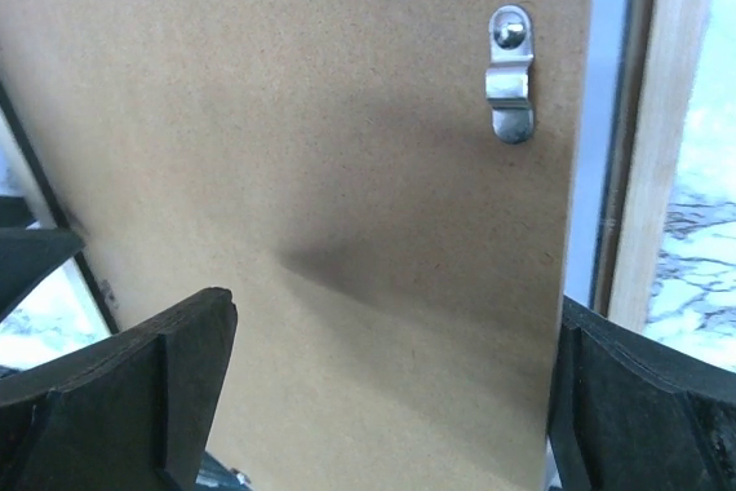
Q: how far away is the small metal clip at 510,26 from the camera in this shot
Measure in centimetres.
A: About 9.5 cm.
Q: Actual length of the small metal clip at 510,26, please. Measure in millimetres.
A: 26 mm end to end.
